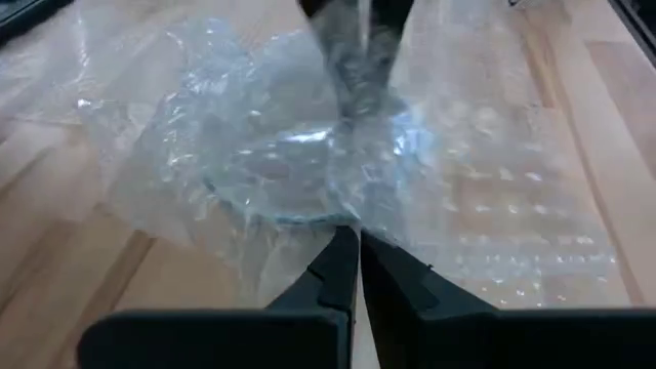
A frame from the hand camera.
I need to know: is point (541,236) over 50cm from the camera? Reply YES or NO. NO
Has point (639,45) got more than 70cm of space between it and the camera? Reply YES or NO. NO
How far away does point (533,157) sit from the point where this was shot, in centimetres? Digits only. 25.5
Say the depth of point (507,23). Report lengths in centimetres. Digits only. 38.3
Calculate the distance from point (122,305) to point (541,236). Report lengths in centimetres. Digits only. 26.6
